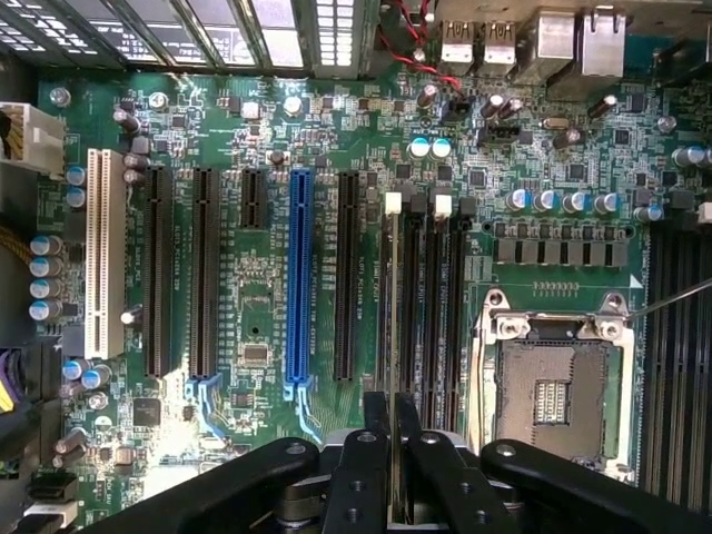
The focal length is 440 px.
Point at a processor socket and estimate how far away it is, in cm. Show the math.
Pixel: (552, 389)
Endpoints: (469, 381), (633, 386)
Span in pixels = sqrt((633 - 469)^2 + (386 - 381)^2) = 164 px
Physical span ≈ 7.7 cm
Distance from the camera = focal length * physical span / span in pixels = 440 * 7.7 / 164 = 20.7 cm
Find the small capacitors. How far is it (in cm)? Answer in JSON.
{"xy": [419, 147], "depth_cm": 18.7}
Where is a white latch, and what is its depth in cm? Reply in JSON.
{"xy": [392, 204], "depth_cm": 17.6}
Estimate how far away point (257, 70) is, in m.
0.19
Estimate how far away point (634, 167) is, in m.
0.20
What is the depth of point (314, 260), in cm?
19.5
